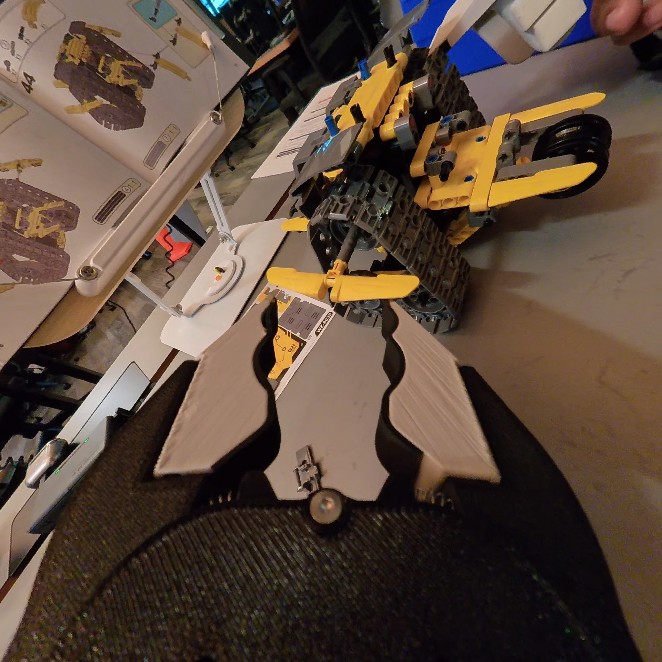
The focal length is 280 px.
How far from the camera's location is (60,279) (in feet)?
0.676

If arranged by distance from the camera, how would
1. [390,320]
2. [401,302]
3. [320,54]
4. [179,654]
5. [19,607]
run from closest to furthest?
1. [179,654]
2. [390,320]
3. [401,302]
4. [19,607]
5. [320,54]

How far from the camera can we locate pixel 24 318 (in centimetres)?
20.5

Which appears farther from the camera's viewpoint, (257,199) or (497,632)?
(257,199)

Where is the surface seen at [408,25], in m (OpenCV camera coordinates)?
(0.042, -0.165, 0.150)

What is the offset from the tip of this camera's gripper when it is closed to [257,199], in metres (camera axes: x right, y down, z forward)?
(-0.133, -0.221, 0.346)

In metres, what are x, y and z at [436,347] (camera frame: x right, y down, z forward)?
(0.038, 0.006, 0.101)

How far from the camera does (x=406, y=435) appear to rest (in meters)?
0.069

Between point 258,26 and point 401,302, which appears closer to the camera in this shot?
point 401,302

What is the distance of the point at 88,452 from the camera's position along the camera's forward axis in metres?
0.320

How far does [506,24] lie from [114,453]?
32.3 centimetres

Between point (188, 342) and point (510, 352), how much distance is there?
0.354 m

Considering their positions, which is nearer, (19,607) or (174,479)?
(174,479)

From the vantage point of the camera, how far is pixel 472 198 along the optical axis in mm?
142

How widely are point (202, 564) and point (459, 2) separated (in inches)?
10.97

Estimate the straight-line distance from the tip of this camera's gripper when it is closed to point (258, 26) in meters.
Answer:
2.596

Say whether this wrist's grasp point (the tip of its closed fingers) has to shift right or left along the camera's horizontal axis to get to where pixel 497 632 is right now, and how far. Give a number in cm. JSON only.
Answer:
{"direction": "right", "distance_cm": 2.3}

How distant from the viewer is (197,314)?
1.285ft

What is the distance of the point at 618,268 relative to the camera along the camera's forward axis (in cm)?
15.7

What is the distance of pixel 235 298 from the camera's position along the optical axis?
1.177 feet

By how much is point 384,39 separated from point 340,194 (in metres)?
0.107

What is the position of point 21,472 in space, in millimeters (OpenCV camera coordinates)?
(-2450, 1119, 2197)

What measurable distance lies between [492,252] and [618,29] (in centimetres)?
13.6

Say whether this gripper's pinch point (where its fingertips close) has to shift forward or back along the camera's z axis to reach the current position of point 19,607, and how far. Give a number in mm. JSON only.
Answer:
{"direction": "forward", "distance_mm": 129}

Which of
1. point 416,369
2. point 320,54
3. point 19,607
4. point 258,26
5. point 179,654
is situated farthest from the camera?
point 258,26

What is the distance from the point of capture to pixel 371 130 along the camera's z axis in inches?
5.28

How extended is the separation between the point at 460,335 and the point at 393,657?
0.173 m
